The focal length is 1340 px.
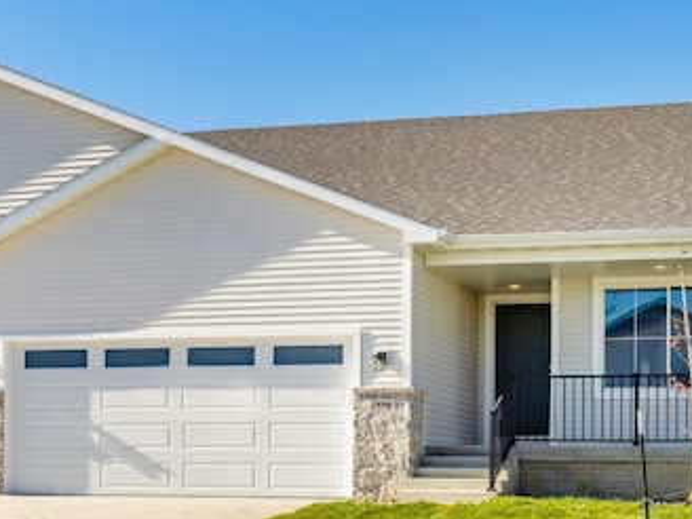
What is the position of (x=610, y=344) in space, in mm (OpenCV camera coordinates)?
(3470, 1121, 17560)

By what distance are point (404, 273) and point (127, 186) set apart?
3923 mm

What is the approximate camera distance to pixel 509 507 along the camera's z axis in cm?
1408

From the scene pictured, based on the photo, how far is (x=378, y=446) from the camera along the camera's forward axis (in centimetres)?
1614

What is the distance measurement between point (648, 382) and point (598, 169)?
3200mm

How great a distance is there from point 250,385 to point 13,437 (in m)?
3.36

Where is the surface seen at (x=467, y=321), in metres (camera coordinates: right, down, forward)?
(1.74, 0.89, 19.17)

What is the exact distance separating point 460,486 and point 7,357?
6.36 metres

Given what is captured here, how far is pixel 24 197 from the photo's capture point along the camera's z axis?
18883 mm

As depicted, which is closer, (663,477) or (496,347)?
(663,477)

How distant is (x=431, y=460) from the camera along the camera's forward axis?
651 inches

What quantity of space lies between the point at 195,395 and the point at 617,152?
7.08 m

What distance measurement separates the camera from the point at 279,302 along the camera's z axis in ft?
54.9

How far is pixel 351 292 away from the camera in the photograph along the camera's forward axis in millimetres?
16529

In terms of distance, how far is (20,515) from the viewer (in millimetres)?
14630

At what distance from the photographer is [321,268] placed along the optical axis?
1665cm

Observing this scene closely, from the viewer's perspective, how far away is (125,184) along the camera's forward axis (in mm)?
17530

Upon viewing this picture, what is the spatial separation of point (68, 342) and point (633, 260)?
7.32 metres

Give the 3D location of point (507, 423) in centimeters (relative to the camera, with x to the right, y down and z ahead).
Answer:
(229, 232, 1896)
